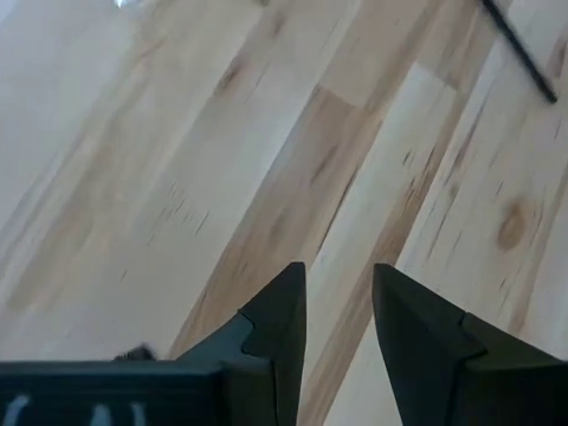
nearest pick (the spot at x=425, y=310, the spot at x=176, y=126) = spot at x=425, y=310
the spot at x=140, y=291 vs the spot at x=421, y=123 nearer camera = spot at x=140, y=291
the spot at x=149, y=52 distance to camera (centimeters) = 19.1
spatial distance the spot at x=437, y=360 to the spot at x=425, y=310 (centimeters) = 1.1
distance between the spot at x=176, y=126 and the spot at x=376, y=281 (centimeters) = 13.4
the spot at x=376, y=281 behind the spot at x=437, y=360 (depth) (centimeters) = 3.2
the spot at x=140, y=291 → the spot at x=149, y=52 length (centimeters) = 11.5
